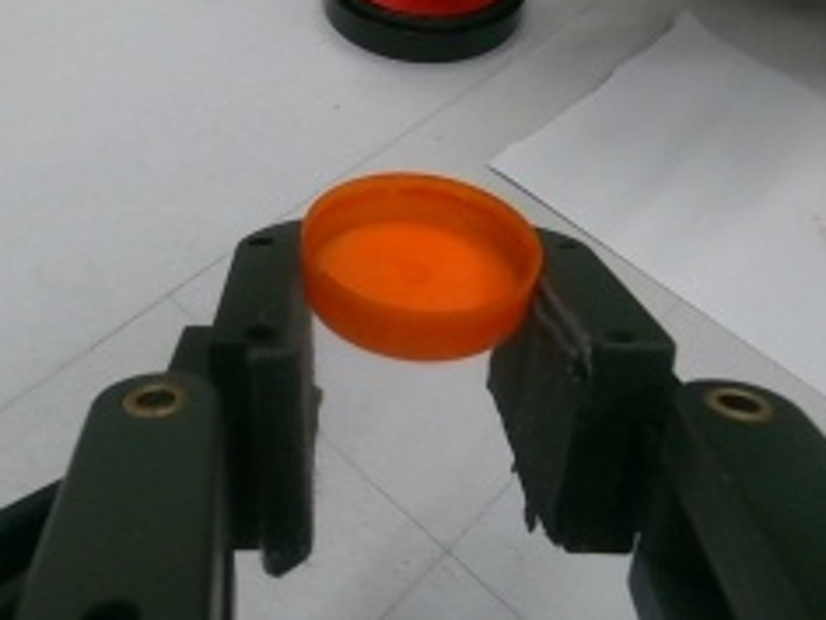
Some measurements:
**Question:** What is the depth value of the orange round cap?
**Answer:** 4.2 in.

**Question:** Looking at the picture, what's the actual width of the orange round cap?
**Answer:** 1.3 in.

